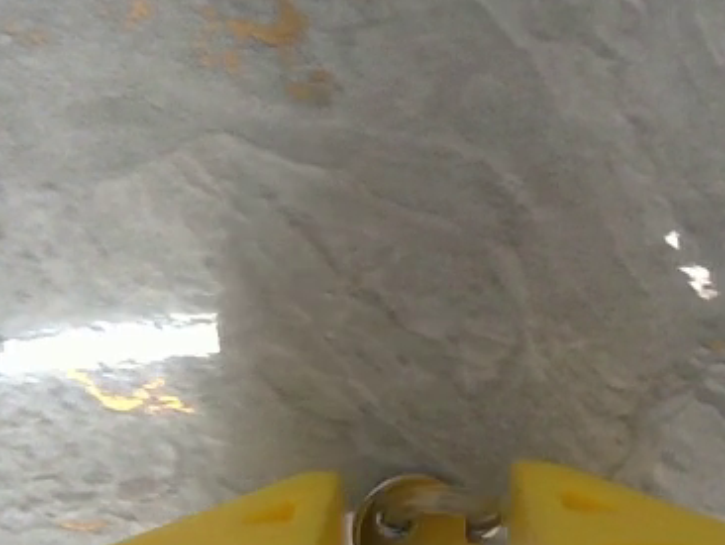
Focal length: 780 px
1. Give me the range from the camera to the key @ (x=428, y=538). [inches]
3.9 inches.
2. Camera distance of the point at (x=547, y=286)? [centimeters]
8.7 centimeters.
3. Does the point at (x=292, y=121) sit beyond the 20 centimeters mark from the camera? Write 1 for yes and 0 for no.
0
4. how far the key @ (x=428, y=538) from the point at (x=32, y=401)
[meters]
0.052 meters.
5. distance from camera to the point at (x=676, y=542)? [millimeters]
72 millimeters.
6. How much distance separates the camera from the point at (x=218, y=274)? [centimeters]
9.0 centimeters.
